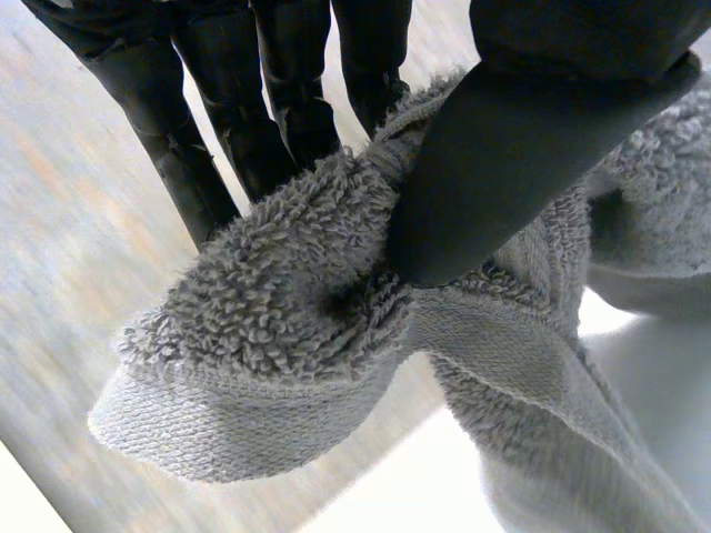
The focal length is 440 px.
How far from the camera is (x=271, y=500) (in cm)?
58.2

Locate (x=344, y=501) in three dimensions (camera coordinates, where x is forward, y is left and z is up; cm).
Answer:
(59.2, 1.6, -31.6)

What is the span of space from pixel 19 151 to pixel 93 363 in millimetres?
293

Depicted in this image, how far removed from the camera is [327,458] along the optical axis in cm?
59.9

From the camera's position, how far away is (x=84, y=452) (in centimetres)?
55.1

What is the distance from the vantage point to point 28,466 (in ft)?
1.770

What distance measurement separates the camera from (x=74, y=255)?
56.6cm

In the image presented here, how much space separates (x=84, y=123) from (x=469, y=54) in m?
0.570

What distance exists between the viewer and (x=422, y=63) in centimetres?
66.8

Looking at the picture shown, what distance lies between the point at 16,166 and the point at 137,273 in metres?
0.206

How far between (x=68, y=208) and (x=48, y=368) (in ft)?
0.682

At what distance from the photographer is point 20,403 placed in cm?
54.4

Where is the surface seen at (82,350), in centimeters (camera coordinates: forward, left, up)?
(55.9, 35.4, -10.4)

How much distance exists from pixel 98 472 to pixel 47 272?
26.5 centimetres

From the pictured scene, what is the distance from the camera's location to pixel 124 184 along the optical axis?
0.581 metres

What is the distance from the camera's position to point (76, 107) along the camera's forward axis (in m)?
0.576

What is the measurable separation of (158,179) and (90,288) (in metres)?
0.168

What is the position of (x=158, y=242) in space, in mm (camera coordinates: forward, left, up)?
(584, 266, 37)
